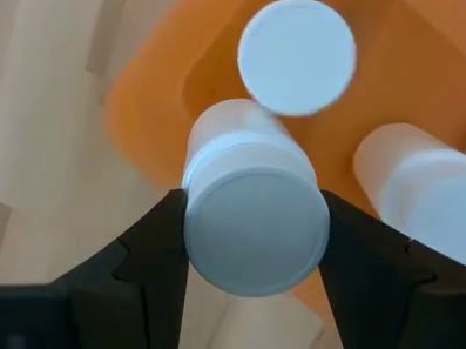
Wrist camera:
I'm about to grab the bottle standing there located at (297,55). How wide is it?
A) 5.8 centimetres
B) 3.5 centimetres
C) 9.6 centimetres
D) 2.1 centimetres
B)
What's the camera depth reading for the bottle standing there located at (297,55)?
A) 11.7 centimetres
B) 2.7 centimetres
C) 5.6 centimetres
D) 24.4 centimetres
A)
